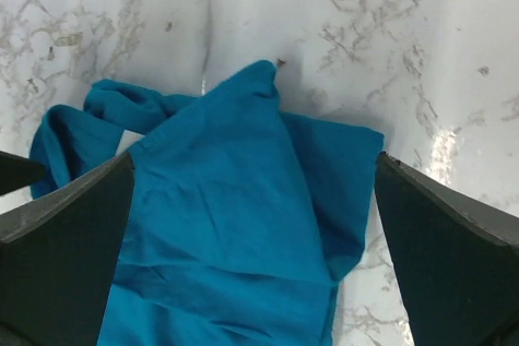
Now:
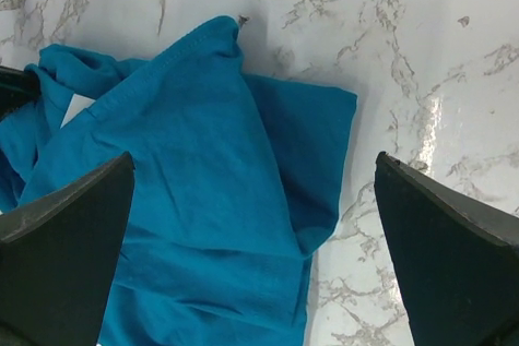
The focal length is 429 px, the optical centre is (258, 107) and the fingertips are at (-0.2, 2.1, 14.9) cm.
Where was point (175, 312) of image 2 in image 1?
[208, 333]
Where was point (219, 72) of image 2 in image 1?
[258, 111]
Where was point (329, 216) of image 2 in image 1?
[356, 246]
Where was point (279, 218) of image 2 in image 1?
[311, 246]
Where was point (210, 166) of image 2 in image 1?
[249, 197]
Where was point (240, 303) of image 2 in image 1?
[270, 326]
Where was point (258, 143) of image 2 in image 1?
[293, 176]
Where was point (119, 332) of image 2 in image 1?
out of view
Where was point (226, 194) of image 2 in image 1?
[264, 222]
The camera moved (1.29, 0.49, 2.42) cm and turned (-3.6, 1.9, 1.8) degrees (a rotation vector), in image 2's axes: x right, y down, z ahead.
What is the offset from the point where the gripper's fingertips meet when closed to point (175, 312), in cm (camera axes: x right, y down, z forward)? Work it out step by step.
In image 1: (208, 333)
Lens distortion: small
With the camera's turn undone = (208, 333) rotated by (3.6, -1.9, -1.8) degrees = (202, 302)
Shift in x = 202 − 175 = 27 px
Pixels from centre = 202 − 258 = -56 px
Depth = (focal length × move right − pixels from centre × move ahead) / shift = (429 × 1.29 − (-56) × 2.42) / 27 = (553.41 − (-135.52)) / 27 = 688.93 / 27 = 25.5 cm
Right of the camera ≈ -5.0 cm
Down from the camera ≈ 12.4 cm
From the fingertips = (right, down, depth) − fingertips = (-5.0, 12.4, 25.5) − (-0.2, 2.1, 14.9) = (-4.8, 10.3, 10.6) cm
Would closing now pinch that exact spot? no
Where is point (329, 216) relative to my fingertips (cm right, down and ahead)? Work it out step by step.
In image 1: (356, 246)
Lens distortion: small, but the parallax is too slight for a reliable depth
Depth ≈ 22.7 cm
Right of the camera = (x − centre x) × depth / focal length = (329 − 258) × 22.7 / 429 = 3.8 cm
Down from the camera = (y − centre y) × depth / focal length = (216 − 107) × 22.7 / 429 = 5.8 cm
From the fingertips = (right, down, depth) − fingertips = (3.8, 5.8, 22.7) − (-0.2, 2.1, 14.9) = (4.0, 3.7, 7.8) cm
Would closing now pinch that exact spot? no
